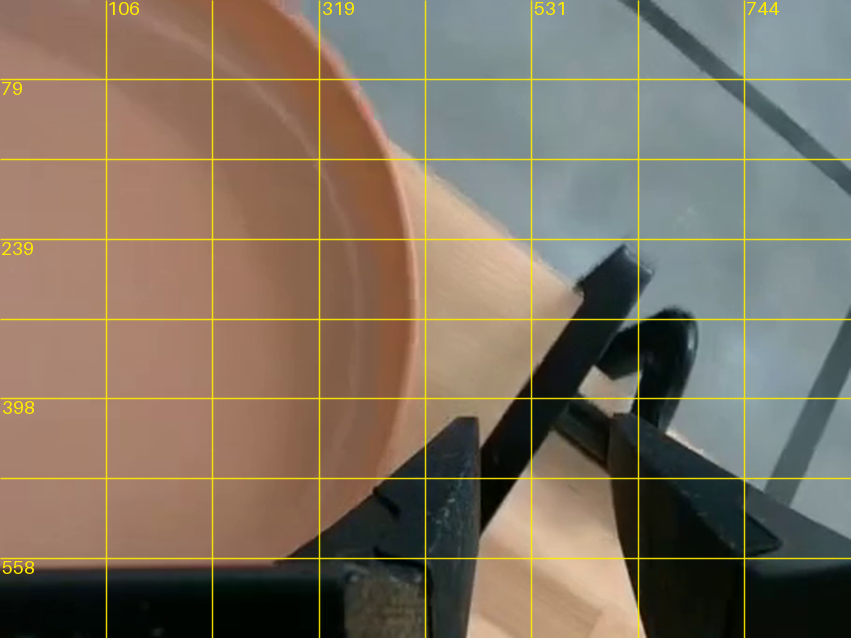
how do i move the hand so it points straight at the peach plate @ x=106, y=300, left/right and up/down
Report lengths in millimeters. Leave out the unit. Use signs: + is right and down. -104, -13
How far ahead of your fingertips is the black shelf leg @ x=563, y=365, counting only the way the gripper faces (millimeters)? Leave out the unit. 38
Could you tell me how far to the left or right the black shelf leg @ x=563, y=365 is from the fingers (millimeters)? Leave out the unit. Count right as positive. +7
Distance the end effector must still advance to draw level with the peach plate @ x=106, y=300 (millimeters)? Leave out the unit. 44
